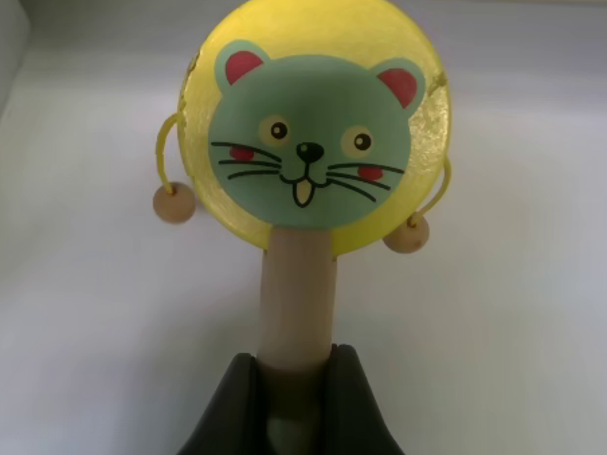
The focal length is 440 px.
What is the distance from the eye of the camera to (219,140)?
0.286 ft

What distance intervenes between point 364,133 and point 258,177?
22 mm

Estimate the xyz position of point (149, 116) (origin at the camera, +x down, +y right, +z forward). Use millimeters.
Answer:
(-44, -60, 167)

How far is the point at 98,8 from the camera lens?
0.614 feet

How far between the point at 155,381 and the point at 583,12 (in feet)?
0.808

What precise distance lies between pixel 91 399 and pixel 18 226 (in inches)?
2.58

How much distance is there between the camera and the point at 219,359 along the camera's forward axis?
5.27 inches

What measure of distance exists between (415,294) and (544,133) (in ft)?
0.301

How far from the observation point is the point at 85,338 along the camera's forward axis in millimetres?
130

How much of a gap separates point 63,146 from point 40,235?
0.120 ft

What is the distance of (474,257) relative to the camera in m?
0.160

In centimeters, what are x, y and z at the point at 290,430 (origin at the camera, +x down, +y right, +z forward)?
(4.0, -0.3, 8.7)

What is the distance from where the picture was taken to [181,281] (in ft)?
0.467

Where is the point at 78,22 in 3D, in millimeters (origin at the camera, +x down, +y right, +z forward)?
(-90, -98, 183)

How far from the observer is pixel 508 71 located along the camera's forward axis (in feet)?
0.652

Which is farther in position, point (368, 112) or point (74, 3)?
point (74, 3)

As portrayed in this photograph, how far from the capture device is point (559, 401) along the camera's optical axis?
0.470 ft

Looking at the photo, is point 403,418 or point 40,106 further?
point 40,106

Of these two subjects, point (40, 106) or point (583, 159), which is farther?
point (583, 159)

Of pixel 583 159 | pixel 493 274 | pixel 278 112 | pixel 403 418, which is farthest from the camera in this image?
pixel 583 159

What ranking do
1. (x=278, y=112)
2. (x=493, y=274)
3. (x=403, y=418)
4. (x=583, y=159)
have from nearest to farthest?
1. (x=278, y=112)
2. (x=403, y=418)
3. (x=493, y=274)
4. (x=583, y=159)

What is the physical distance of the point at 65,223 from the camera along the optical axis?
0.145 m

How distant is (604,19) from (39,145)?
0.255m
